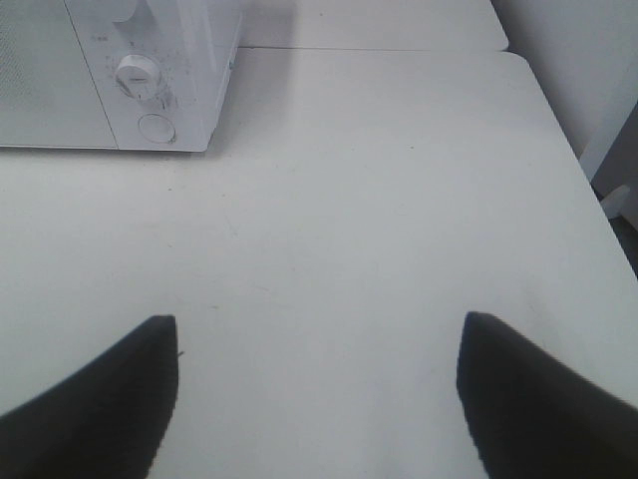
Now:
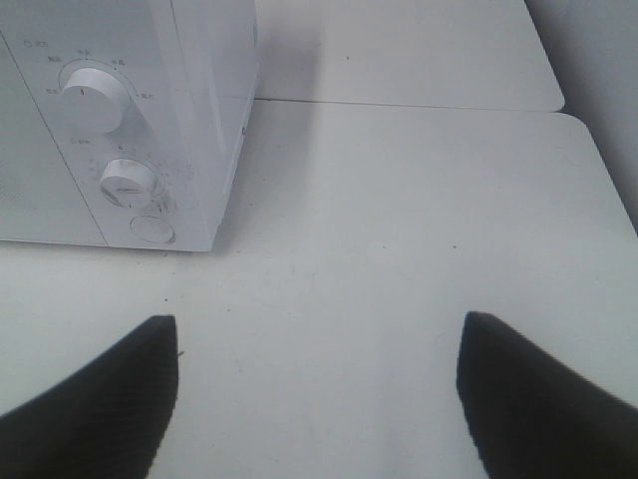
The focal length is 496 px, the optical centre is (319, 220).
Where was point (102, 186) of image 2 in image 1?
[117, 76]
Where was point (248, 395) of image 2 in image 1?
[242, 250]
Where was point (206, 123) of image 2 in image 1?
[201, 32]
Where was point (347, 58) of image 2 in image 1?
[321, 15]
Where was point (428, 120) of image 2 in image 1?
[391, 59]
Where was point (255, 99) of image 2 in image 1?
[240, 44]
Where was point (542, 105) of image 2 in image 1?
[489, 45]
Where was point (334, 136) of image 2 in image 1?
[310, 72]
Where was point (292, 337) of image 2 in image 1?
[277, 212]
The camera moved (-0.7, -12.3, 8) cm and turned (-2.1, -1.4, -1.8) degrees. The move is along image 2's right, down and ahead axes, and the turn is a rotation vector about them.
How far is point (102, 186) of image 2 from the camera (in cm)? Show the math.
Match in image 1: (117, 76)
Lens distortion: small
With the camera's turn undone = (117, 76) rotated by (2.1, 1.4, 1.8) degrees = (134, 51)
Parallax in y = 51 - 186 = -135 px
Pixels from centre = 51 - 220 = -169 px
Depth = (focal length * move down - pixels from centre * move ahead) / parallax = (496 * (-12.3) - (-169) * 8) / (-135) = (-6100.8 - (-1352)) / (-135) = -4748.8 / (-135) = 35.2 cm
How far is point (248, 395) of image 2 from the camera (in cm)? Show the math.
Match in image 1: (242, 250)
Lens distortion: small
With the camera's turn undone = (242, 250) rotated by (2.1, 1.4, 1.8) degrees = (254, 229)
Parallax in y = 229 - 395 = -166 px
Pixels from centre = 229 - 220 = 9 px
Depth = (focal length * move down - pixels from centre * move ahead) / parallax = (496 * (-12.3) - 9 * 8) / (-166) = (-6100.8 - 72) / (-166) = -6172.8 / (-166) = 37.2 cm
